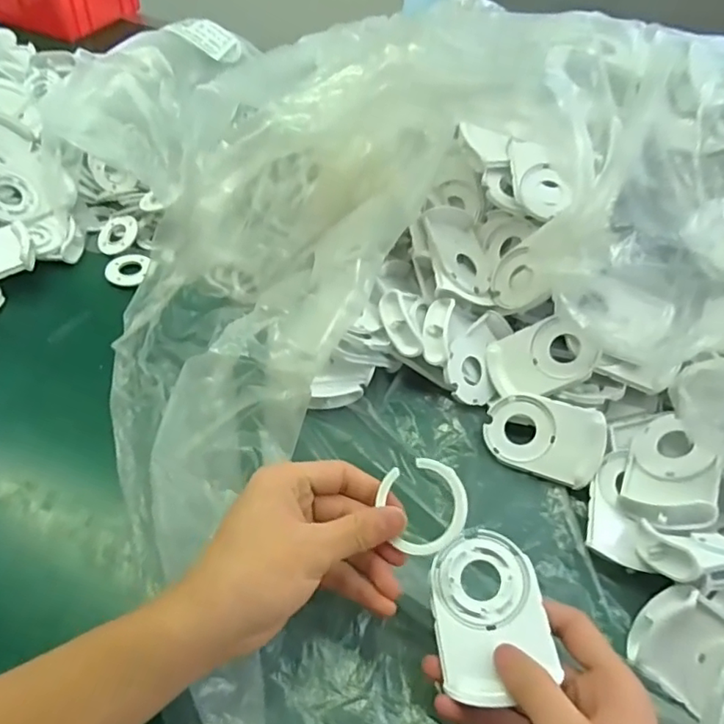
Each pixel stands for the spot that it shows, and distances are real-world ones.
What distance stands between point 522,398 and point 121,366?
12.38 inches

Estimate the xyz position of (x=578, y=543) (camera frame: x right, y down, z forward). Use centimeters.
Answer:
(14.8, 12.4, 38.6)

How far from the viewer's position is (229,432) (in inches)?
15.69

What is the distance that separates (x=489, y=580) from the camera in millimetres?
307

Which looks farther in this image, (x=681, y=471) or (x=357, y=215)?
(x=357, y=215)

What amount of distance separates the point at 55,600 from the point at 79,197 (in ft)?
1.339

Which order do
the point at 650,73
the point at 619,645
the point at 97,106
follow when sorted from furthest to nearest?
the point at 97,106, the point at 650,73, the point at 619,645

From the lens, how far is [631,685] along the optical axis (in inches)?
10.38

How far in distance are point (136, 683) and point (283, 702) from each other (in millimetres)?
91

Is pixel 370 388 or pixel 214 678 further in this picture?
pixel 370 388

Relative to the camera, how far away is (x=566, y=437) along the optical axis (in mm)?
418

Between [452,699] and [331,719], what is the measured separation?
0.240 feet

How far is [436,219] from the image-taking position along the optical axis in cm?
48.6

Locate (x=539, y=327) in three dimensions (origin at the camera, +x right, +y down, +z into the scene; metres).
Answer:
(0.141, -0.027, 0.452)

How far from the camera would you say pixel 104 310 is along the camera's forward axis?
1.676 feet

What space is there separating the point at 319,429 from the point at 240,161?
0.704ft

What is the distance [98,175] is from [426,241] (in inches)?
14.19

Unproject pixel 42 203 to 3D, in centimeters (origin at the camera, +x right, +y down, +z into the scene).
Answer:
(-31.6, -15.7, 55.2)

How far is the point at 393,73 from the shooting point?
0.405 metres

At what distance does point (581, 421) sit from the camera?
41.4 centimetres

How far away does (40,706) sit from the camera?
0.779ft

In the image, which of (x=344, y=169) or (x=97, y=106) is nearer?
(x=344, y=169)

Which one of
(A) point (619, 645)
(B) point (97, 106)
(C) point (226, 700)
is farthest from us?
(B) point (97, 106)
